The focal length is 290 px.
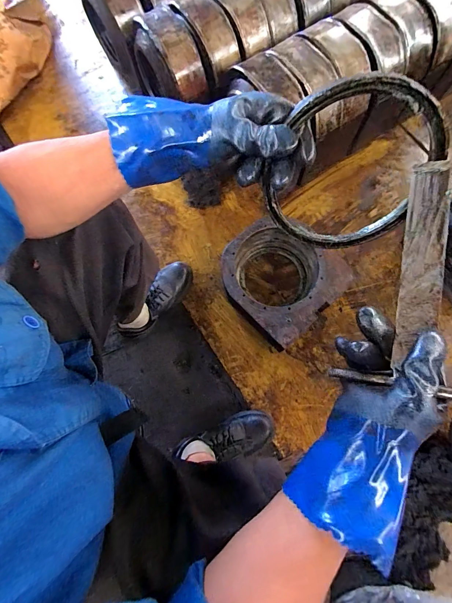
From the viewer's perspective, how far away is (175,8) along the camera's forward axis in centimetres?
76.7

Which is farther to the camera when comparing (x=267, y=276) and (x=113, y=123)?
(x=267, y=276)

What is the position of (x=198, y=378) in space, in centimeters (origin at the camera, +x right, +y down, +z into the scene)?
(-7.8, 22.1, 83.4)

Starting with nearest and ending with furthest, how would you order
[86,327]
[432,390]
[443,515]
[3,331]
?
[432,390] → [3,331] → [86,327] → [443,515]

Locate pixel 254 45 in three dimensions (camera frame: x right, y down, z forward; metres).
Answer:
(0.081, -0.727, 0.829)

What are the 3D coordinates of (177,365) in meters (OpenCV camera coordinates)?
(-0.141, 0.183, 0.842)

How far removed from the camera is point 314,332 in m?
0.85

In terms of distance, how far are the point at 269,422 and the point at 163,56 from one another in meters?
0.99

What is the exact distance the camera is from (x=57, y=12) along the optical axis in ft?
3.77

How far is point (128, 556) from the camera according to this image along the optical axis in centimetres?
35.0

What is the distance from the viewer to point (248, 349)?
84.6 cm

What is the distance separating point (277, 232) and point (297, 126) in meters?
0.54

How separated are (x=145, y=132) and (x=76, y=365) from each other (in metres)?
0.34

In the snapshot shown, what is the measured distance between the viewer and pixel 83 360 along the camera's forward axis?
0.45 m

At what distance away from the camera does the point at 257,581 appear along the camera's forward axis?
25.6cm

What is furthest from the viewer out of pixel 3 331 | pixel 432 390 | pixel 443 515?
pixel 443 515

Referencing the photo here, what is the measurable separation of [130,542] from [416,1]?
51.79 inches

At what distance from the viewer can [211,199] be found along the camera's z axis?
0.94 metres

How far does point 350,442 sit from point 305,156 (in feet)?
0.95

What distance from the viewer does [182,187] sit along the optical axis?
967 mm

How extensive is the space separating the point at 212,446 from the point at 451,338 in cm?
74.5

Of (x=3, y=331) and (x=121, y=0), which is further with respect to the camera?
(x=121, y=0)

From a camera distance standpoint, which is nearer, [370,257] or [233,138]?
[233,138]
